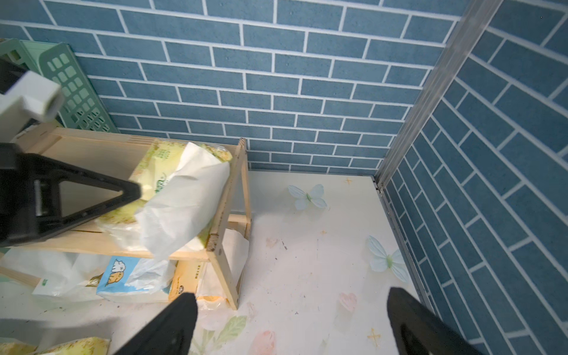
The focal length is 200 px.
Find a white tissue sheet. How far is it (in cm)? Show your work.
Pixel: (178, 212)
Opposite edges: (148, 250), (216, 158)
Size in the image = sqrt((216 - 148)^2 + (250 - 158)^2) = 114 px
Actual size ≈ 11.7 cm
Depth = focal length * actual size / size in the image = 200 * 11.7 / 114 = 20.5 cm
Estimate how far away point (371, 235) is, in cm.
51.2
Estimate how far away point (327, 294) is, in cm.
41.2
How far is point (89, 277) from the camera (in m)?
0.320
